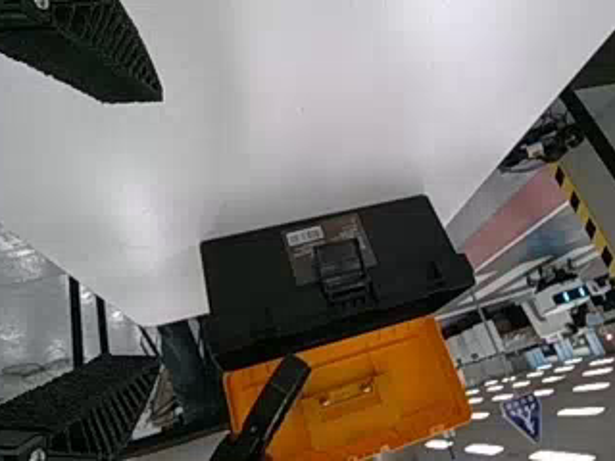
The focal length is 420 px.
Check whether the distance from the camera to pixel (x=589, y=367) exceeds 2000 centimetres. nope
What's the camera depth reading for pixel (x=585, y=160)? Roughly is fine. Around 229 centimetres.
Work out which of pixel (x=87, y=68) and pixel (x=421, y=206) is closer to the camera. Pixel (x=87, y=68), I think.
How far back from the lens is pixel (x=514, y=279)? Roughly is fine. Roughly 637 centimetres from the viewpoint.
